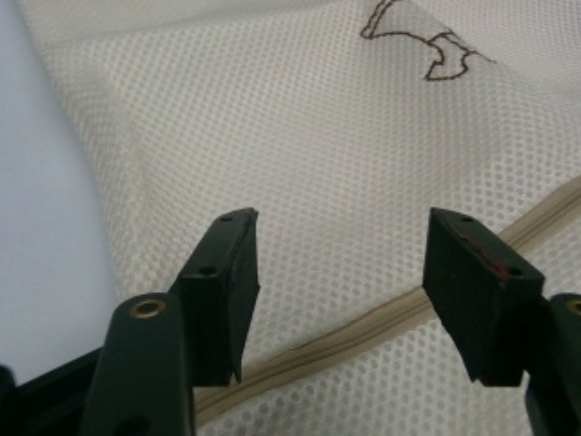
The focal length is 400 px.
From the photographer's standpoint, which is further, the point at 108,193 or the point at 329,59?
the point at 329,59

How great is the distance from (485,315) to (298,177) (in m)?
0.116

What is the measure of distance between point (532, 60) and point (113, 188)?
0.247 m

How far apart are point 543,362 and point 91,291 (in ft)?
0.469

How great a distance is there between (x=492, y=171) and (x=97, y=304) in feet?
0.546

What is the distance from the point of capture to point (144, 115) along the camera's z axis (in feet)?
0.598

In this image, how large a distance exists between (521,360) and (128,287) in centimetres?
11.7

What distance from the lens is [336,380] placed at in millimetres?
118

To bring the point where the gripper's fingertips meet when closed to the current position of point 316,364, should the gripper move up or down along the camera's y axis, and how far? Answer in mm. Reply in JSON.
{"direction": "down", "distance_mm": 37}

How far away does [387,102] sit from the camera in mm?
200

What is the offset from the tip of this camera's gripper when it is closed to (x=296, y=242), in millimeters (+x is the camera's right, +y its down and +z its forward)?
(-11, 2, 47)

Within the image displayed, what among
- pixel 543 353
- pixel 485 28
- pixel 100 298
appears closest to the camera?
pixel 543 353

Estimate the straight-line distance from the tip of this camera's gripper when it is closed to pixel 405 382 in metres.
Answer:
0.048

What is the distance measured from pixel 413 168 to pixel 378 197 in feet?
0.075

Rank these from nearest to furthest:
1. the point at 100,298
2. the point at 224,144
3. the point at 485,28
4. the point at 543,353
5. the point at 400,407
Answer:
the point at 543,353
the point at 400,407
the point at 100,298
the point at 224,144
the point at 485,28

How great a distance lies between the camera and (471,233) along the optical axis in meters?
0.083

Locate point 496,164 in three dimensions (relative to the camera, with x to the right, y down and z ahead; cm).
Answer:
(8.9, -2.3, 16.7)

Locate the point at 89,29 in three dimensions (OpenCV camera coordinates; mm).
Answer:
(-112, -105, 223)

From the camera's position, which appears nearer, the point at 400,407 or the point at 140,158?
the point at 400,407

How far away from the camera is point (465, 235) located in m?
0.082

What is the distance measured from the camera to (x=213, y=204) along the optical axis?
168 mm

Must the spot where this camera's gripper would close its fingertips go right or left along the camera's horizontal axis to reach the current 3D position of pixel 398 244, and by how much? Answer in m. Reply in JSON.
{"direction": "right", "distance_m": 0.029}

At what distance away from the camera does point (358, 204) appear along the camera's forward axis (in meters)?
0.171

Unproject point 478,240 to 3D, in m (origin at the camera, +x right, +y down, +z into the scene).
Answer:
(0.039, 0.005, 0.080)

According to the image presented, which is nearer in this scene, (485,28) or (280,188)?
(280,188)

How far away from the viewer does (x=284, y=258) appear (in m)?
0.154

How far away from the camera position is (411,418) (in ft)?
0.363
